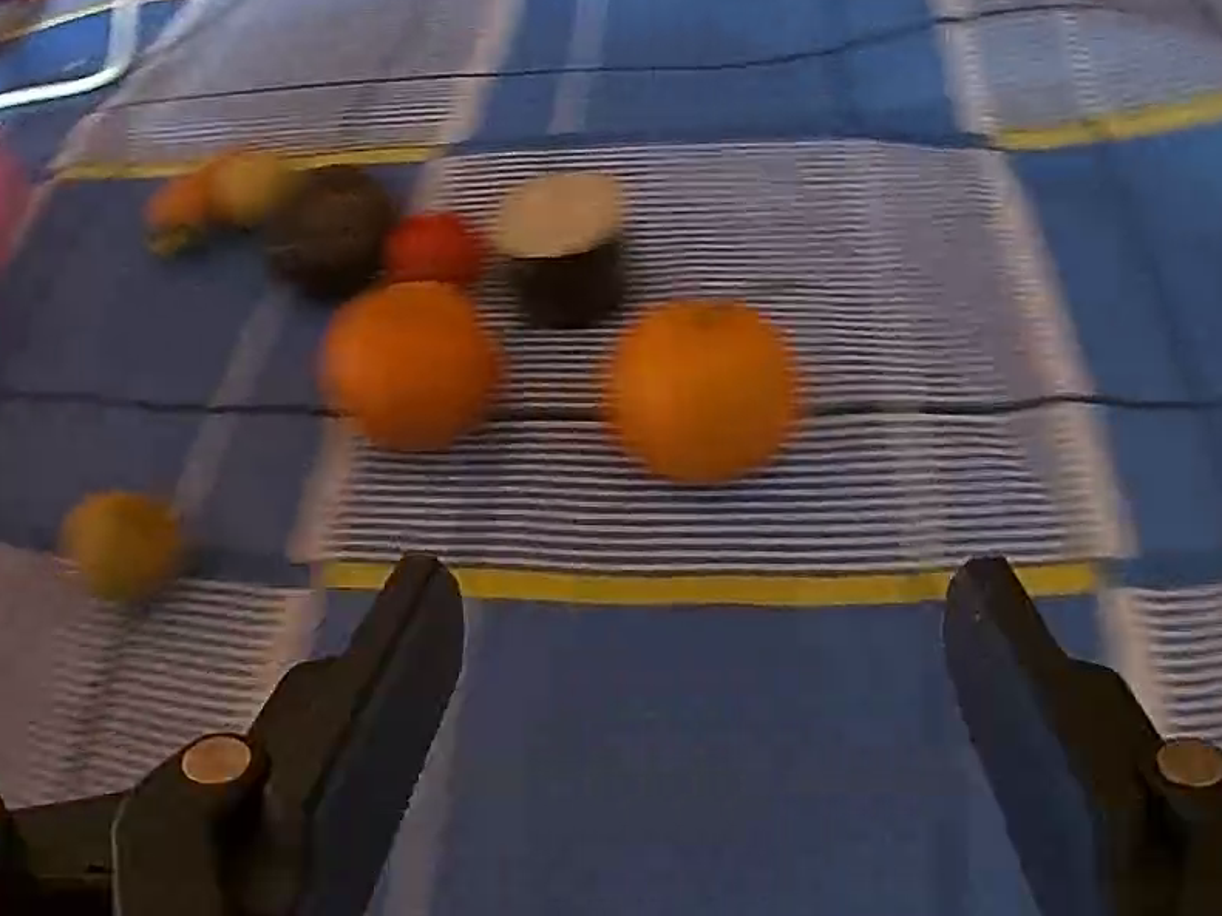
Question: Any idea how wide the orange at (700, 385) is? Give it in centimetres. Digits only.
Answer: 3.9

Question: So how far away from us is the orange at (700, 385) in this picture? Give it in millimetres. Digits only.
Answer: 182

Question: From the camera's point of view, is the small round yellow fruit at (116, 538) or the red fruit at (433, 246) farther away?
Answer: red fruit

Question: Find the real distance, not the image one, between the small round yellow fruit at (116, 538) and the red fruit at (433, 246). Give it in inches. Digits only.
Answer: 4.2

